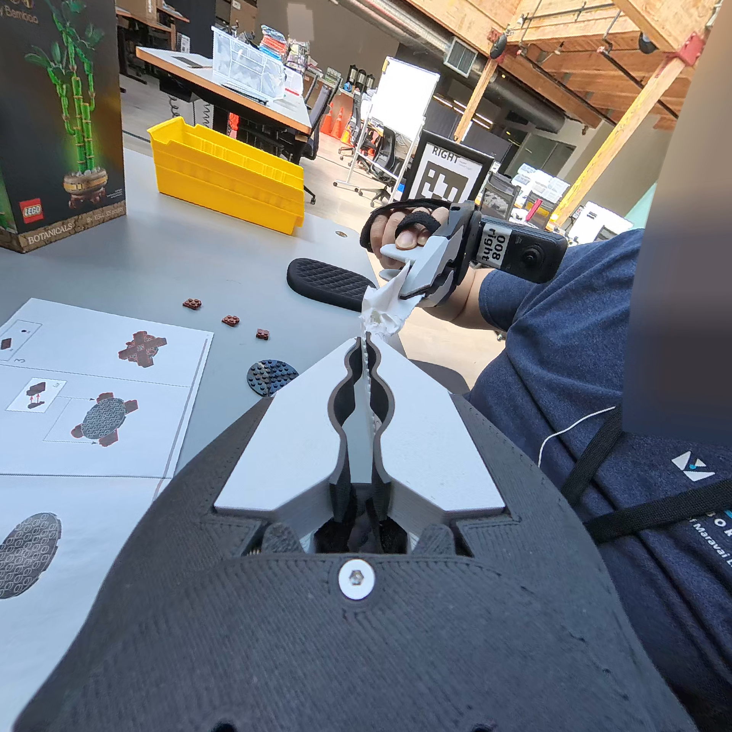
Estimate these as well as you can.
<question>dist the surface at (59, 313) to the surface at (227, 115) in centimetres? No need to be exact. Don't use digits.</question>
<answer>one hundred seventy-two centimetres</answer>
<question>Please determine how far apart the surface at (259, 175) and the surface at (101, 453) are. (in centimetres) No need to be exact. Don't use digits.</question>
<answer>fifty-eight centimetres</answer>
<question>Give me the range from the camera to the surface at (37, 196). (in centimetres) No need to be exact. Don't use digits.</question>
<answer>thirty-six centimetres</answer>
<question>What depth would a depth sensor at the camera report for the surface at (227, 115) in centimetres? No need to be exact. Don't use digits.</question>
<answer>one hundred fifty-two centimetres</answer>
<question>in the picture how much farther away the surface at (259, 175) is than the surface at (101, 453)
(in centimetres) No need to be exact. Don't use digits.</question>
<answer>thirty-six centimetres</answer>
